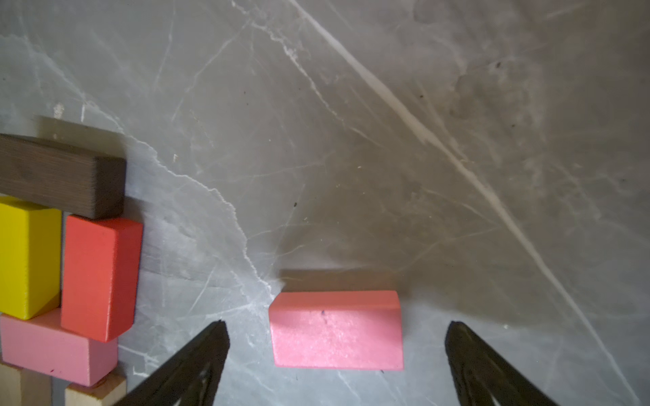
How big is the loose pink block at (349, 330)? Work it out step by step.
Physical size ~ 6.0 cm
Endpoints: (270, 330), (402, 330)
Apparent size = 402 - 270 = 132 px
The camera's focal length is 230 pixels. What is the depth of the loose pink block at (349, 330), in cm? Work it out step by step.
Depth = focal length * physical size / apparent size = 230 * 6.0 / 132 = 10.5 cm
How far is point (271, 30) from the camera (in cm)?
10.8
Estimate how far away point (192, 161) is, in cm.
11.9
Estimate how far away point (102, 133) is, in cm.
12.4
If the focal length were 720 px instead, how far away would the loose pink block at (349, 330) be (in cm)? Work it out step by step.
Depth = focal length * physical size / apparent size = 720 * 6.0 / 132 = 32.7 cm
